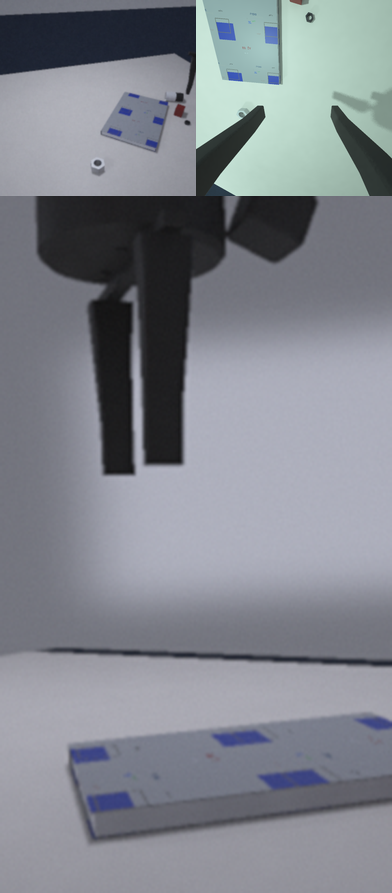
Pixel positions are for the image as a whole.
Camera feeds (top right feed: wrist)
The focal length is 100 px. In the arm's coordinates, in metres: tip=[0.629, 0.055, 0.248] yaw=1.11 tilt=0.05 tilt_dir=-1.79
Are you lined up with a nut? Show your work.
Nut: at (307, 15)
Going straight down, the gripper lands at: (306, 78)
Gap right in the picture ≈ 0.004 m
Gap up in the picture ≈ 0.144 m
Picture right, in the arm's axes = (cos(yaw), sin(yaw)) = (cos(1.11), sin(1.11)) = (0.445, 0.896)
Picture up, in the arm's axes = (-sin(yaw), cos(yaw)) = (-0.896, 0.445)
Move = gap right · picture right + gap up · picture up = 0.004 · (0.445, 0.896) + 0.144 · (-0.896, 0.445) = (-0.127, 0.068) m
Target = tip + move = (0.629, 0.055) + (-0.127, 0.068) = (0.502, 0.123) m
Distance to move = √((-0.127)² + 0.068²) = 0.144 m
Lined up (within 0.02 m)? 0.144 ≥ 0.02, so no
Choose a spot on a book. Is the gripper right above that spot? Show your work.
Book: at (246, 39)
Going straight down, the gripper lands at: (306, 78)
Gap right in the picture ≈ -0.145 m
Gap up in the picture ≈ 0.097 m
Picture right, in the arm's axes = (cos(yaw), sin(yaw)) = (cos(1.11), sin(1.11)) = (0.445, 0.896)
Picture up, in the arm's axes = (-sin(yaw), cos(yaw)) = (-0.896, 0.445)
Move = gap right · picture right + gap up · picture up = -0.145 · (0.445, 0.896) + 0.097 · (-0.896, 0.445) = (-0.151, -0.087) m
Target = tip + move = (0.629, 0.055) + (-0.151, -0.087) = (0.478, -0.032) m
Distance to move = √((-0.151)² + (-0.087)²) = 0.174 m
Lined up (within 0.02 m)? 0.174 ≥ 0.02, so no
